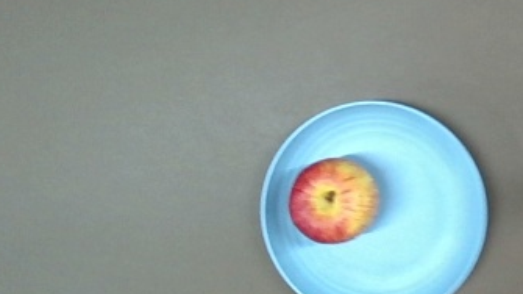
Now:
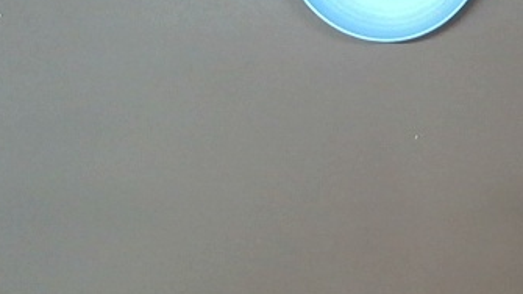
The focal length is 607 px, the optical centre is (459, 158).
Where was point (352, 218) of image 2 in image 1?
out of view
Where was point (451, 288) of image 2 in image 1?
out of view
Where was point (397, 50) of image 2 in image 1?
out of view
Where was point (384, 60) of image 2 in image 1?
out of view
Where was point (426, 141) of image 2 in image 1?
out of view
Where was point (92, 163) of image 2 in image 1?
out of view
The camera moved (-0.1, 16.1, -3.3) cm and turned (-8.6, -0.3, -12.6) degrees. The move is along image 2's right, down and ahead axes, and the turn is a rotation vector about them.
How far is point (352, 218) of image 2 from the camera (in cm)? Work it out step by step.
In image 1: out of view, so can't triangulate
Depth ≈ 65.8 cm
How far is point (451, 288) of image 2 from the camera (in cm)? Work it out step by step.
In image 1: out of view, so can't triangulate
Depth ≈ 67.3 cm
